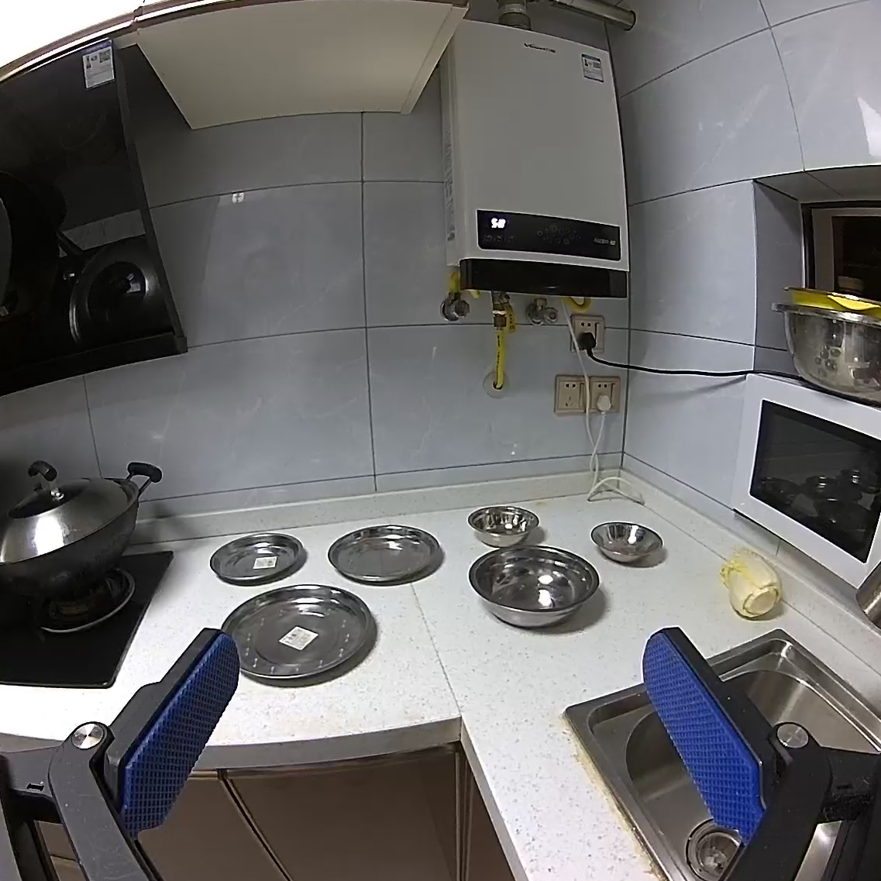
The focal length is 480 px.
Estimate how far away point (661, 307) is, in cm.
85.1
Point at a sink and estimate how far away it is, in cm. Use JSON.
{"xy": [782, 711], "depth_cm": 43.9}
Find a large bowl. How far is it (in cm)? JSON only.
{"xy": [533, 585], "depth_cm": 68.7}
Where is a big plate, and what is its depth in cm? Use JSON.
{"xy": [300, 633], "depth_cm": 60.2}
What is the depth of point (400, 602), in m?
0.678
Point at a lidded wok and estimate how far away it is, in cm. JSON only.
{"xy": [59, 528], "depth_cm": 51.7}
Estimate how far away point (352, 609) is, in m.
0.638
